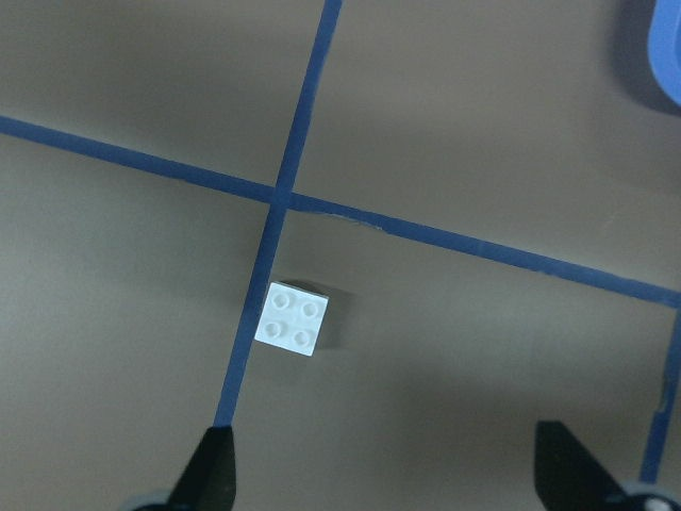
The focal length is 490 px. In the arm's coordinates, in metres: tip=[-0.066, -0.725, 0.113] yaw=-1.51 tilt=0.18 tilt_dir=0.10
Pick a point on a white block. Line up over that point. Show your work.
White block: pixel (292, 316)
Spot straight below the gripper: (369, 375)
Gap right in the image: about -0.040 m
Gap up in the image: about 0.033 m
Image right, in the arm's axes = (cos(yaw), sin(yaw)) = (cos(-1.51), sin(-1.51)) = (0.061, -0.998)
Image up, in the arm's axes = (-sin(yaw), cos(yaw)) = (0.998, 0.061)
Move = gap right * image right + gap up * image up = -0.040 * (0.061, -0.998) + 0.033 * (0.998, 0.061) = (0.030, 0.042) m
New position = tip + move = (-0.066, -0.725) + (0.030, 0.042) = (-0.036, -0.683) m
Distance to move = sqrt(0.030^2 + 0.042^2) = 0.052 m
Lined up already (within 0.02 m)? 0.052 >= 0.02, so no
